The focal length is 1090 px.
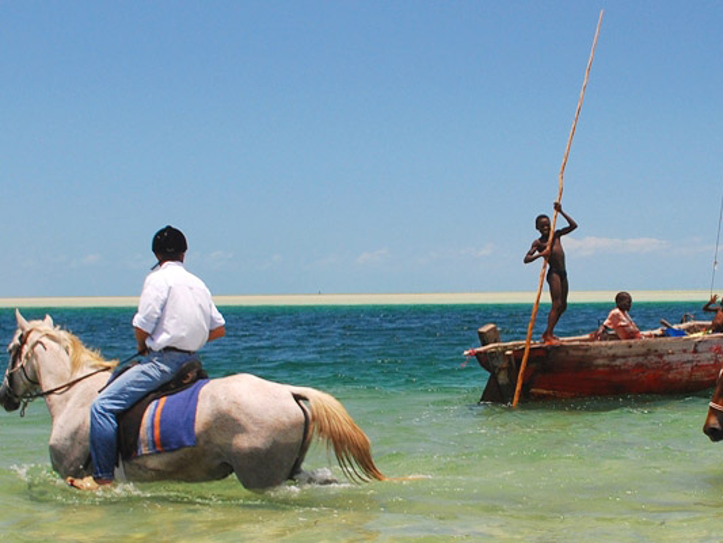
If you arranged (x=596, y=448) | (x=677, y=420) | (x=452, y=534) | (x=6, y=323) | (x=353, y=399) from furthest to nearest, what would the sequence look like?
(x=6, y=323)
(x=353, y=399)
(x=677, y=420)
(x=596, y=448)
(x=452, y=534)

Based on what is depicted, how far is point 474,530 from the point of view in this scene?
658 centimetres

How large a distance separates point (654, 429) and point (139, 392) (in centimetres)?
713

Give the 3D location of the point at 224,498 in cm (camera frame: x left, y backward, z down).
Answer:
(91, -742, 153)

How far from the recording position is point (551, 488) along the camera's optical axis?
839 cm

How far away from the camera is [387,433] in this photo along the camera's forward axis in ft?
41.5

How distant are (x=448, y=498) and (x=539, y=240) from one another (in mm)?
7182

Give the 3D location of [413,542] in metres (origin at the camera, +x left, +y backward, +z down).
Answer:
(-0.30, -6.24, 1.55)

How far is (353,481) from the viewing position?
7.61m

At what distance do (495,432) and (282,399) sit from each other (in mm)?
6022

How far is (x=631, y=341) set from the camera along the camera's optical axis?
587 inches

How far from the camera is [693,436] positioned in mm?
11385

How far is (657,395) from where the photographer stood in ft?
50.6

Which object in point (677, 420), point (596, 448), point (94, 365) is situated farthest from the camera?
point (677, 420)

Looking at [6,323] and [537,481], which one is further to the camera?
[6,323]

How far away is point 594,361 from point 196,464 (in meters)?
8.98

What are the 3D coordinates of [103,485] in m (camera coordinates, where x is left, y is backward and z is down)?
(1.62, -7.04, 1.35)

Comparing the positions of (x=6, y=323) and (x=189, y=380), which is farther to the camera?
(x=6, y=323)

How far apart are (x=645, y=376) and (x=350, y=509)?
29.5 feet

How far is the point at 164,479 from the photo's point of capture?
278 inches

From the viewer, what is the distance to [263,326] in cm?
5769

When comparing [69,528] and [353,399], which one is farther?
[353,399]

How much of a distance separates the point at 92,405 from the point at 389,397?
10.7 m
